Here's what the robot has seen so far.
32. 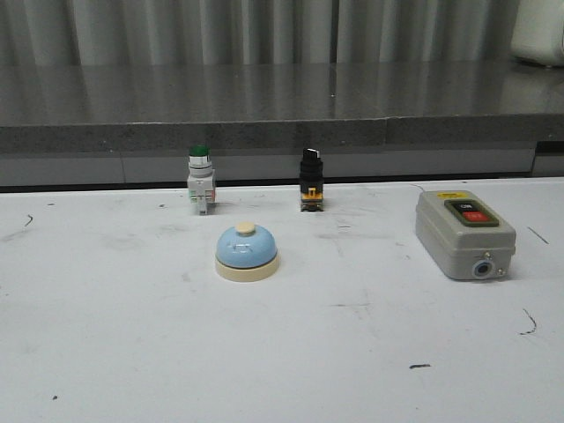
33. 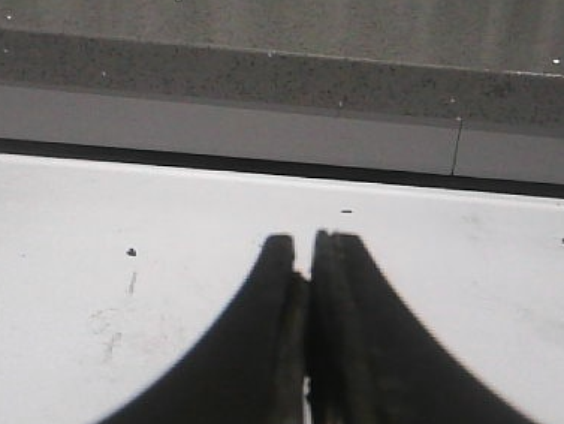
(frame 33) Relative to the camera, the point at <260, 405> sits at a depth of 7.3 centimeters.
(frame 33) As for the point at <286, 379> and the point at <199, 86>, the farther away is the point at <199, 86>.
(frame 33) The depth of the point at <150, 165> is 54.3 centimeters.
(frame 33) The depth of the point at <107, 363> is 37.0 centimeters.
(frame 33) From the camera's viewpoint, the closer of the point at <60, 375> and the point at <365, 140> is the point at <60, 375>.
